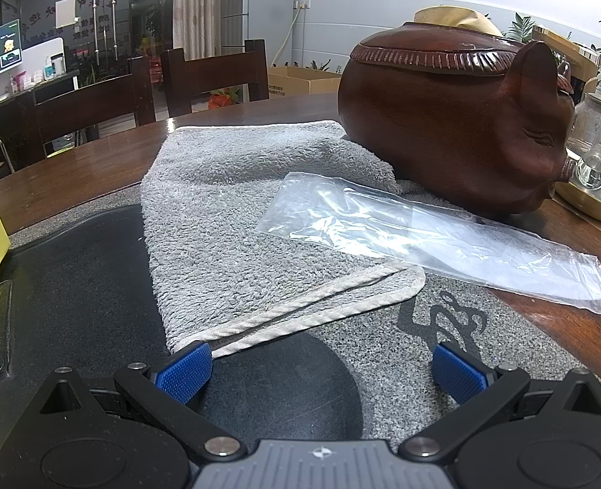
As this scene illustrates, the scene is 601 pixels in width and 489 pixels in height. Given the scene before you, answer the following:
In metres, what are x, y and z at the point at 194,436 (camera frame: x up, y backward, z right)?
(-0.038, -0.058, -0.022)

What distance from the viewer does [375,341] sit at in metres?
0.158

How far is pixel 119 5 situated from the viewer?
2483 mm

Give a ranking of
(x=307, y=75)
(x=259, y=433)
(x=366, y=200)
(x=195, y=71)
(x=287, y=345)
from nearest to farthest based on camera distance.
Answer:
(x=259, y=433) < (x=287, y=345) < (x=366, y=200) < (x=195, y=71) < (x=307, y=75)

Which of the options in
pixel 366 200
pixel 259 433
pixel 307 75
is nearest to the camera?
pixel 259 433

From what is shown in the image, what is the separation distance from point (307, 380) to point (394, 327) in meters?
0.054

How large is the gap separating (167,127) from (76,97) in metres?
0.496

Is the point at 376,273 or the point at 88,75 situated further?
the point at 88,75

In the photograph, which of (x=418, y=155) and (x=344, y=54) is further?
(x=344, y=54)

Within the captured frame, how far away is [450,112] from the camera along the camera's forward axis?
20.7cm

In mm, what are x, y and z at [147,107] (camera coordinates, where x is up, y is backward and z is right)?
(387, -837, -433)

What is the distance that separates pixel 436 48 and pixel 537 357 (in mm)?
211

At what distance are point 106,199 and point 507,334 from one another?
334mm

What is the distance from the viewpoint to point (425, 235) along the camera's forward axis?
0.686 feet

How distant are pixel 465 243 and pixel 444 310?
6.0 cm

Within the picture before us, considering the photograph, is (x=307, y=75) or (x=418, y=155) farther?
(x=307, y=75)

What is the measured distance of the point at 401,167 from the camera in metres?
0.262

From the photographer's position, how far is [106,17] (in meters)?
2.472

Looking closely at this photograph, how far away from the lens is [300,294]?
17.0 centimetres

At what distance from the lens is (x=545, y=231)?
0.251 m

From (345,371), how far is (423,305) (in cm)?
6.2

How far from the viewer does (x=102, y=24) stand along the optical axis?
2.483m

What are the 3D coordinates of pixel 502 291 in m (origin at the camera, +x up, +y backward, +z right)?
(-0.028, -0.185, 0.126)
